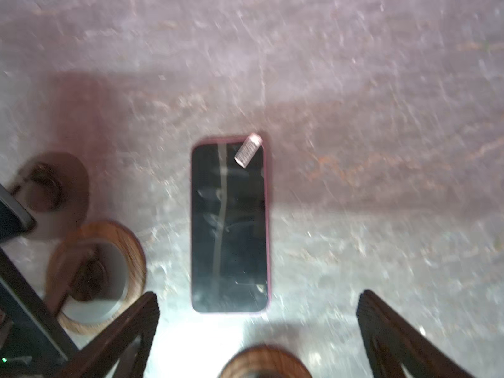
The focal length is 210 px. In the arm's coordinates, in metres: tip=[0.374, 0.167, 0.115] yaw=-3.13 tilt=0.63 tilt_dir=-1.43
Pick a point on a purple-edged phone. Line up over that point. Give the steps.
Purple-edged phone: pixel (229, 225)
Spot straight below the gripper: (262, 262)
Gap right in the image ≈ -0.029 m
Gap up in the image ≈ 0.030 m
Image right, in the arm's axes = (cos(yaw), sin(yaw)) = (cos(-3.13), sin(-3.13)) = (-1.000, -0.012)
Image up, in the arm's axes = (-sin(yaw), cos(yaw)) = (0.012, -1.000)
Move = gap right × image right + gap up × image up = -0.029 × (-1.000, -0.012) + 0.030 × (0.012, -1.000) = (0.029, -0.030) m
Goal = tip + move = (0.374, 0.167) + (0.029, -0.030) = (0.403, 0.137) m
Distance to move = √(0.029² + (-0.030)²) = 0.042 m
Lined up to begin with (within 0.02 m)? 0.042 ≥ 0.02, so no
